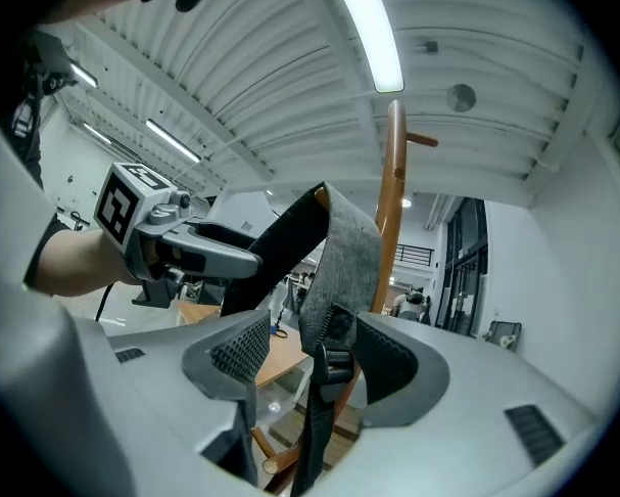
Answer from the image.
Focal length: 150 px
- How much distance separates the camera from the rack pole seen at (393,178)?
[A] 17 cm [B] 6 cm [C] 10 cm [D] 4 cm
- [A]
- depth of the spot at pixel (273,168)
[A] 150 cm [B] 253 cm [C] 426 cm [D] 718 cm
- [B]
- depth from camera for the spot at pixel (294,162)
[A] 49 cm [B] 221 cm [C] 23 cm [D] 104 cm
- [B]
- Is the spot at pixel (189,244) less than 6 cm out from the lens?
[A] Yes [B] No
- [B]
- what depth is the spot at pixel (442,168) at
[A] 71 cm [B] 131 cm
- [B]
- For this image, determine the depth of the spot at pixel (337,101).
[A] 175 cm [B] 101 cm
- [B]
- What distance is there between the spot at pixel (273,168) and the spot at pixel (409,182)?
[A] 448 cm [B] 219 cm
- [B]
